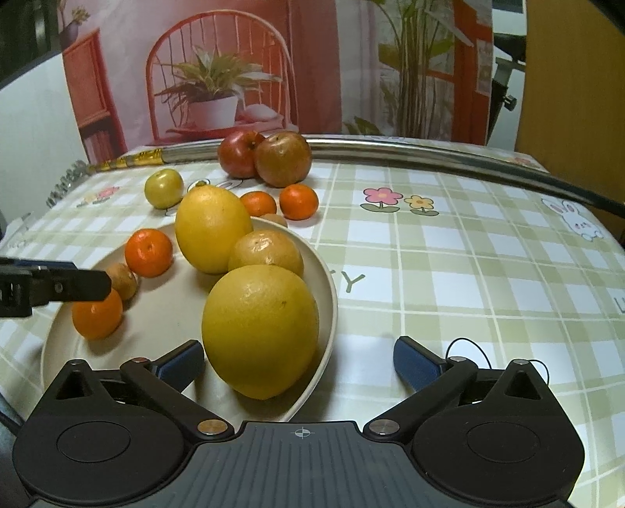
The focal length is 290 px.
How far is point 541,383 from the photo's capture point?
0.062 m

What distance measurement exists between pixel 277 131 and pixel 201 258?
0.613m

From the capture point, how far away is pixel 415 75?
1.740 ft

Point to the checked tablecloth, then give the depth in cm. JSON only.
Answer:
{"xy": [469, 254], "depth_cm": 21.3}

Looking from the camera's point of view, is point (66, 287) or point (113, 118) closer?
point (66, 287)

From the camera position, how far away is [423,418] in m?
0.061

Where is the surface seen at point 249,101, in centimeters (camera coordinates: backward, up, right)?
(-63.7, 43.6, -12.8)

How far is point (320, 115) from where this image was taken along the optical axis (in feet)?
2.123

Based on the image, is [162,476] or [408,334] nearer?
[162,476]

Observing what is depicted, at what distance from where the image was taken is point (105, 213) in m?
0.326

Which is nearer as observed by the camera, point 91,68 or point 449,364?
point 449,364

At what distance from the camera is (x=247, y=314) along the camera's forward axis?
102mm

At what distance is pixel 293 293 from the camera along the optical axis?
0.376ft

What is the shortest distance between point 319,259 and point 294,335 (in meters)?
0.076

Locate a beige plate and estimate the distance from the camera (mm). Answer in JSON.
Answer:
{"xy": [156, 324], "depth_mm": 179}

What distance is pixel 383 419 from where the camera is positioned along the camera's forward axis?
2.40 inches

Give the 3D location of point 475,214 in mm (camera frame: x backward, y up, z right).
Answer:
(-258, 63, 179)

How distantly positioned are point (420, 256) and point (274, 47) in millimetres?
625

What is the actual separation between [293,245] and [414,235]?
12.2 centimetres
